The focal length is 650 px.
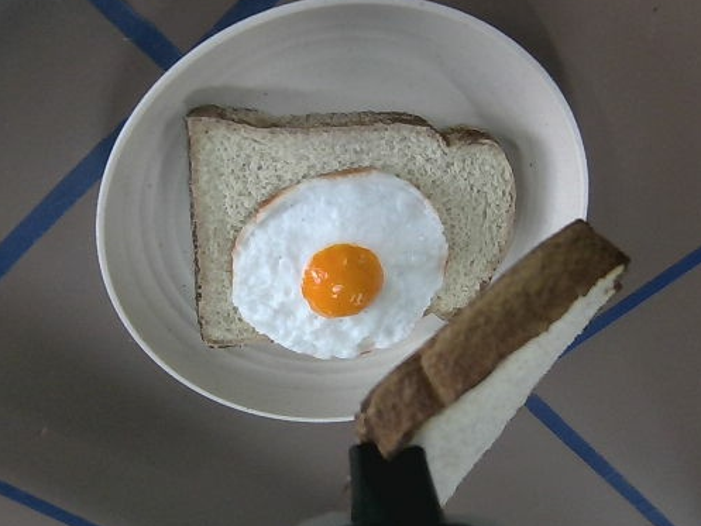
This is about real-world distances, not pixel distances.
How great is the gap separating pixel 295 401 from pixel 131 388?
0.084 metres

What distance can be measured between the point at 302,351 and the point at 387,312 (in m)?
0.042

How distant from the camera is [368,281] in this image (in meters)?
0.270

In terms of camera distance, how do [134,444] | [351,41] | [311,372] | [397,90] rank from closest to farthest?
1. [351,41]
2. [397,90]
3. [311,372]
4. [134,444]

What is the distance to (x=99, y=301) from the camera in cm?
29.4

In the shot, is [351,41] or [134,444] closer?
[351,41]

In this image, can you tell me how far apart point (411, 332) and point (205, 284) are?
94mm

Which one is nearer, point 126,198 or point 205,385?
point 126,198

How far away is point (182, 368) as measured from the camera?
11.38 inches

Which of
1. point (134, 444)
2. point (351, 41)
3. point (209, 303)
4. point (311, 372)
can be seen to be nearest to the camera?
point (351, 41)

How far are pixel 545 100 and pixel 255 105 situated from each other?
0.109 m

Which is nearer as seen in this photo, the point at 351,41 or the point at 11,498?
the point at 351,41

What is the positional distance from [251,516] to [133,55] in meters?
0.279

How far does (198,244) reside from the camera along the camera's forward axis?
26.3cm

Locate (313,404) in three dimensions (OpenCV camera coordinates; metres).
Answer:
(-0.018, 0.068, 0.316)

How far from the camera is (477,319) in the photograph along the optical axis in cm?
15.7

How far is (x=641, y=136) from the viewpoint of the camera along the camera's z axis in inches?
11.29

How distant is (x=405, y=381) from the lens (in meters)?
0.154

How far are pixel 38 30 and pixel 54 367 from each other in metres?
0.160

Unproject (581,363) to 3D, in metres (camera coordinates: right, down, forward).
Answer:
(0.128, 0.055, 0.363)

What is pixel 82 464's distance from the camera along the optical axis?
35.1cm

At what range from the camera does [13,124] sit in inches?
9.63

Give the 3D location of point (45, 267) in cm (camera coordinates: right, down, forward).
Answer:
(-13.2, 0.2, 28.1)
